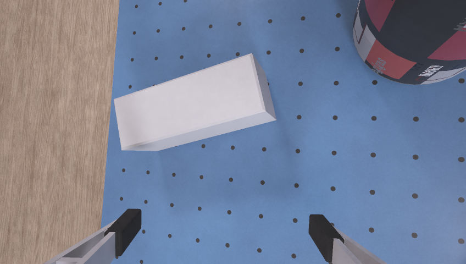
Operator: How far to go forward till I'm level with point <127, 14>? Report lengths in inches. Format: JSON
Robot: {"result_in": 3.7}
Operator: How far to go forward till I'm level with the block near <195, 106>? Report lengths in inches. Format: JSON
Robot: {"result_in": 0.8}
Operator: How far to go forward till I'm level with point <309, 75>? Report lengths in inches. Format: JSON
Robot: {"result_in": 1.7}
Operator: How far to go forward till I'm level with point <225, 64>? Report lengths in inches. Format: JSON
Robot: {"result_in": 0.7}
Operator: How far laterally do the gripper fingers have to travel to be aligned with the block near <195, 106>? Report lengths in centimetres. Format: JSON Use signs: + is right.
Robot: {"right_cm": -1.6}
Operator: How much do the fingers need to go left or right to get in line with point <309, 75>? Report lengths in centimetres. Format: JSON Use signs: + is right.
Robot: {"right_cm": 5.1}
